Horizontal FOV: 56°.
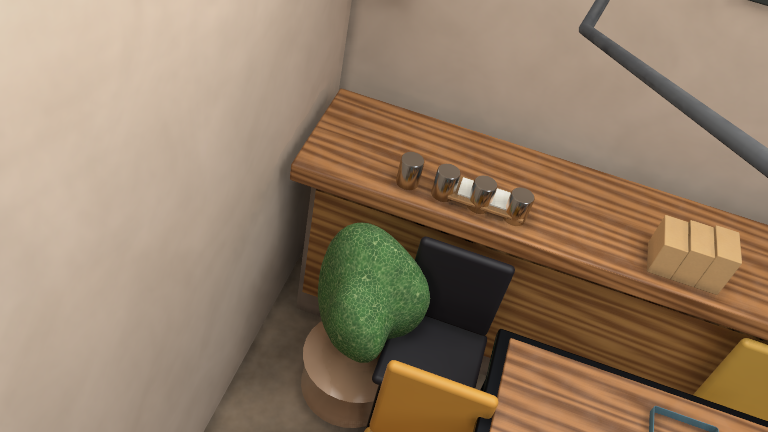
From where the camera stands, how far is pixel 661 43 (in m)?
2.546

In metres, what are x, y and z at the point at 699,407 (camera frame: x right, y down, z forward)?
(0.984, 0.597, 2.245)

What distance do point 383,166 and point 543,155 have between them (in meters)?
0.648

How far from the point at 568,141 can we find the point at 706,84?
0.554 m

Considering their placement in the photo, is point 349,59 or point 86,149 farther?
point 349,59

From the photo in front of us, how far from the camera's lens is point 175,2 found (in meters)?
1.418

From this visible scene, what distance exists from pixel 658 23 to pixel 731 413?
1.320m

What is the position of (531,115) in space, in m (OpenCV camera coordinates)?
(0.592, -0.404, 2.892)

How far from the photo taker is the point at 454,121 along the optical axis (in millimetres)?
3020

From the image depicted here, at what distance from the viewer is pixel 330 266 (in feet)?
8.360

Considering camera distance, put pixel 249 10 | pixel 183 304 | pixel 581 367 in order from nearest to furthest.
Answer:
1. pixel 249 10
2. pixel 183 304
3. pixel 581 367

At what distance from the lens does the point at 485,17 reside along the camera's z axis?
8.784 feet

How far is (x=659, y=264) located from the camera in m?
2.370

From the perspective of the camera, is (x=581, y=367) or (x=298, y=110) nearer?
(x=581, y=367)

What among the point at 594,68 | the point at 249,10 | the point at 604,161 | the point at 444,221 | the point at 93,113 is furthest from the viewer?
the point at 604,161

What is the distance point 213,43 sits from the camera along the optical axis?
65.34 inches

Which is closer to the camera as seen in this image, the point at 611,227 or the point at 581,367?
the point at 581,367

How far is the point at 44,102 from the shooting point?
111.4cm

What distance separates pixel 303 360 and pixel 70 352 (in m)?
1.639

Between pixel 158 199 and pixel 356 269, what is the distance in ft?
3.093

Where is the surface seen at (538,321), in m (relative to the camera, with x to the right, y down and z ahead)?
(0.593, 0.405, 2.763)

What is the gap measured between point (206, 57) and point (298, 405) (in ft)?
5.521

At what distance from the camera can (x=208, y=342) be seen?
242.2 cm
